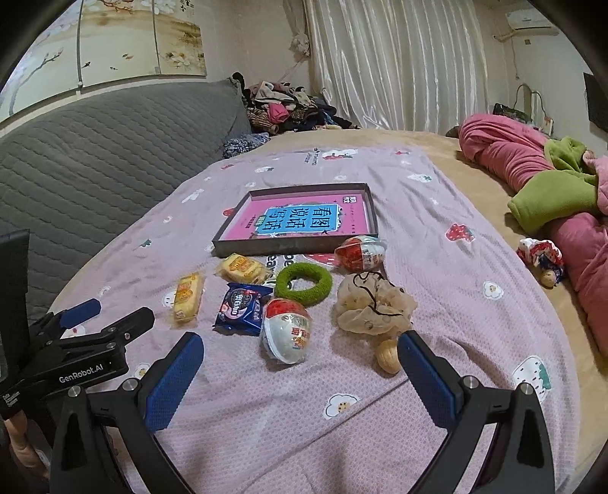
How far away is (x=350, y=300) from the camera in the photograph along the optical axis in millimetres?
242

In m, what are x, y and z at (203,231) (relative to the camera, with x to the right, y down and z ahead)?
(-0.232, -0.080, 0.513)

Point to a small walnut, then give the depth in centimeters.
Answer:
[388,355], 20.2 centimeters

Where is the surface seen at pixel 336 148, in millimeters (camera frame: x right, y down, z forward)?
(153, -520, 934)

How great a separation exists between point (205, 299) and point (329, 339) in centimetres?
20.0

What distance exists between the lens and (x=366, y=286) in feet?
0.857

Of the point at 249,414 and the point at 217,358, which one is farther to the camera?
the point at 217,358

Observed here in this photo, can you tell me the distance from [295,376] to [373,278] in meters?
0.147

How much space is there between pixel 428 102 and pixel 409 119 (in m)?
0.367

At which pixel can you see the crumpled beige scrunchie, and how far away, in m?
[374,306], 0.220 m

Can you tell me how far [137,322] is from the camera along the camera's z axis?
0.468 feet

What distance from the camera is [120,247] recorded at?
494 millimetres

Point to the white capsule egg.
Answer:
(287, 330)

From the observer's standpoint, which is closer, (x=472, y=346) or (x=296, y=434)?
(x=296, y=434)

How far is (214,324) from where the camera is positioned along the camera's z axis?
29.1cm

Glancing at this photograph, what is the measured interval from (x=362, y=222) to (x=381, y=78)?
249.3cm

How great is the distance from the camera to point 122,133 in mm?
600

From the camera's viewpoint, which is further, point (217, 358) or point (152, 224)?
point (152, 224)

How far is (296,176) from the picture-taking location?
0.677m

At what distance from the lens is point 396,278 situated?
1.005 feet
